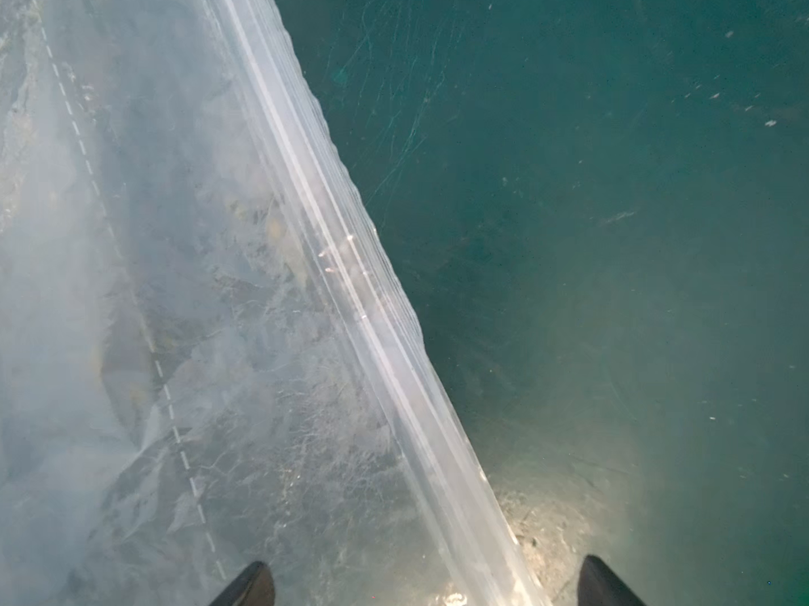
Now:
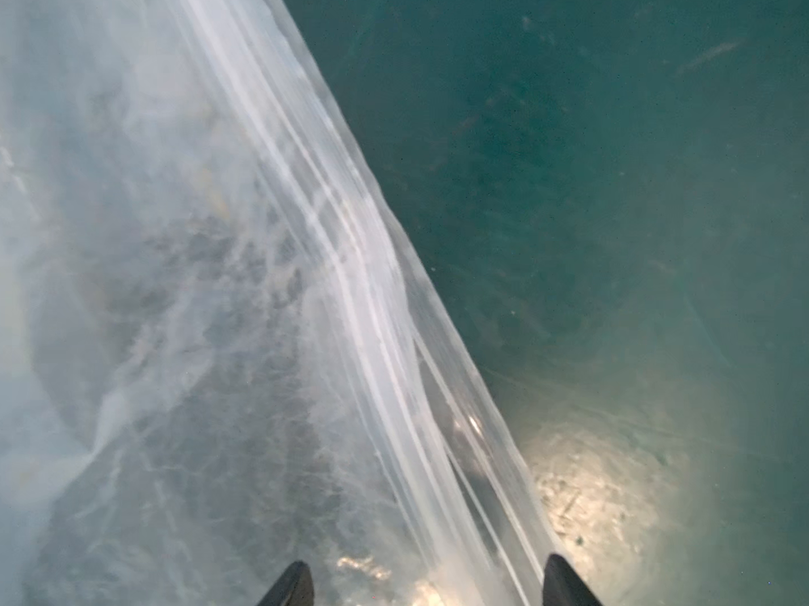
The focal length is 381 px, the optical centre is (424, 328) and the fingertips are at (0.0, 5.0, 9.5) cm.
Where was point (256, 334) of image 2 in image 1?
[287, 363]
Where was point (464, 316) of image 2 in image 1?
[456, 370]
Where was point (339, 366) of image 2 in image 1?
[355, 393]
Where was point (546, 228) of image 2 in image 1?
[514, 315]
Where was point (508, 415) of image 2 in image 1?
[483, 447]
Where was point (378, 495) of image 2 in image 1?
[382, 504]
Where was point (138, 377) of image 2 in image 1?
[185, 390]
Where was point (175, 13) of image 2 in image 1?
[254, 120]
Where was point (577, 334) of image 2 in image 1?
[534, 389]
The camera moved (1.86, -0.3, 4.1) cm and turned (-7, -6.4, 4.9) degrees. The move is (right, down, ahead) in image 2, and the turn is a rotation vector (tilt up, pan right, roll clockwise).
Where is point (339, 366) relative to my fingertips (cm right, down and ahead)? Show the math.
In image 1: (355, 393)
Lens distortion: small
Corrected for the turn = (355, 393) rotated by (7, 6.4, -4.9) degrees = (403, 349)
Parallax in x = 403 - 339 = 64 px
Pixels from centre = 403 - 424 = -21 px
Depth = (focal length · move right - pixels from centre · move ahead) / parallax = (381 · 1.86 - (-21) · 4.1) / 64 = (708.66 - (-86.1)) / 64 = 794.76 / 64 = 12.4 cm
Right of the camera = (x - centre x) · depth / focal length = (339 - 424) · 12.4 / 381 = -2.8 cm
Down from the camera = (y - centre y) · depth / focal length = (366 - 328) · 12.4 / 381 = 1.2 cm
From the fingertips = (right, down, depth) - fingertips = (-2.8, 1.2, 12.4) - (0.0, 5.0, 9.5) = (-2.8, -3.8, 2.9) cm
Is that point where the fingertips would close? no
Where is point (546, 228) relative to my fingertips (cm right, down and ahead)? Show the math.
In image 1: (514, 315)
Lens distortion: small, but non-square pixels can throw off triangulation
Depth by eye ≈ 12.0 cm
Right of the camera ≈ 3.8 cm
Down from the camera ≈ -3.0 cm
From the fingertips = (right, down, depth) - fingertips = (3.8, -3.0, 12.0) - (0.0, 5.0, 9.5) = (3.8, -8.0, 2.5) cm
Is that point where the fingertips would close? no
